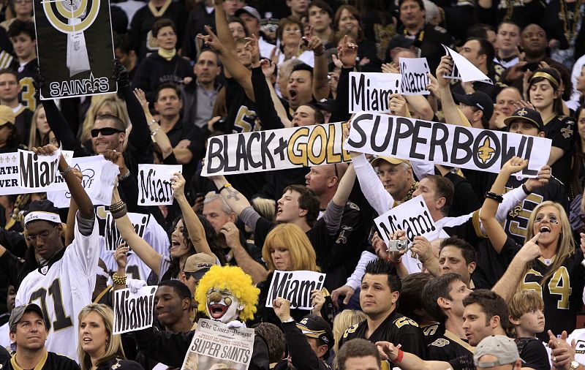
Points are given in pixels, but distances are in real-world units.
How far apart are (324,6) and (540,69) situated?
6.50 m

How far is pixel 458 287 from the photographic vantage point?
51.1ft

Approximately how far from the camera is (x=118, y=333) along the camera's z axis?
634 inches

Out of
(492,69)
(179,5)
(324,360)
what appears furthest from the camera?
(179,5)

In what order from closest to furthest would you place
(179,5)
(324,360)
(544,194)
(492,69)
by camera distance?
(324,360)
(544,194)
(492,69)
(179,5)

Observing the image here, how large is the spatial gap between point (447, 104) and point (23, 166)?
352 cm

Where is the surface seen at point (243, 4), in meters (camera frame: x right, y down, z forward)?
(-0.61, -2.23, 30.77)

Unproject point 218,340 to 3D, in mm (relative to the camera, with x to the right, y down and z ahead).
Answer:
(-449, 940, 15117)

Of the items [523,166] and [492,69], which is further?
[492,69]

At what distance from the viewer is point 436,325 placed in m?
15.8

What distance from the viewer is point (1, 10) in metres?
36.0

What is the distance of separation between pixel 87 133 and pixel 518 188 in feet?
27.6

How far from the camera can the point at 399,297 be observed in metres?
16.1

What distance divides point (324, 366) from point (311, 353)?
1.43ft

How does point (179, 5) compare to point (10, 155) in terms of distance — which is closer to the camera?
point (10, 155)

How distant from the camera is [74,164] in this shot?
19969 mm

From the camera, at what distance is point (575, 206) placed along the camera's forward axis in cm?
2087

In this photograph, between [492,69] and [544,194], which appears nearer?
[544,194]

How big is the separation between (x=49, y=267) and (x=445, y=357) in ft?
15.1

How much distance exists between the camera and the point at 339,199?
63.4 ft

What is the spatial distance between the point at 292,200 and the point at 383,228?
6.78 feet

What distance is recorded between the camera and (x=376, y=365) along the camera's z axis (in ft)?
44.5

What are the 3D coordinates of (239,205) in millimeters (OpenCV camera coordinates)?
(-434, 171, 20453)
